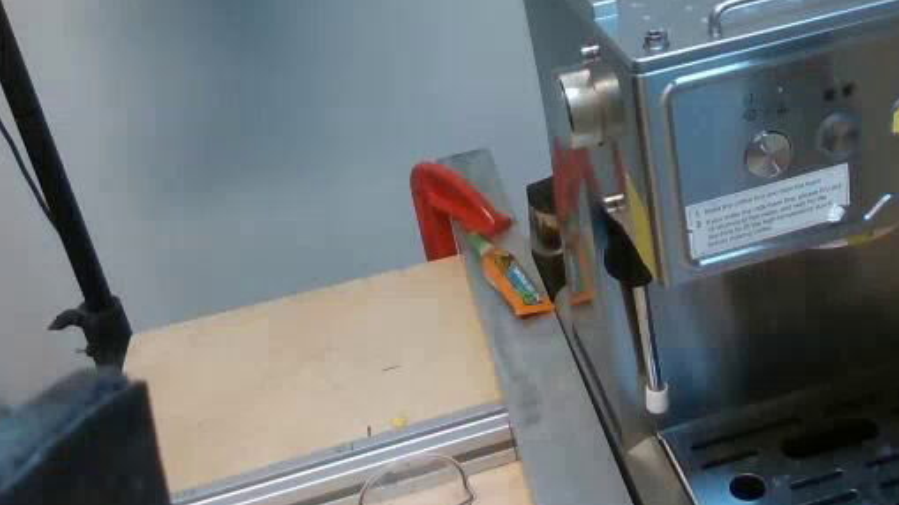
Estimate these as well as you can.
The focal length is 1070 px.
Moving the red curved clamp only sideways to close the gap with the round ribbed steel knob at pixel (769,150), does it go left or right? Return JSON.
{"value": "right"}

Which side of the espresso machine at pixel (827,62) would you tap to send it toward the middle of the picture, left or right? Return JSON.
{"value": "right"}

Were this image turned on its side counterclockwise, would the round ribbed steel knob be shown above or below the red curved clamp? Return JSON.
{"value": "above"}

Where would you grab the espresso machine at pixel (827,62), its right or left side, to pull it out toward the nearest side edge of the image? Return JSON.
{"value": "right"}

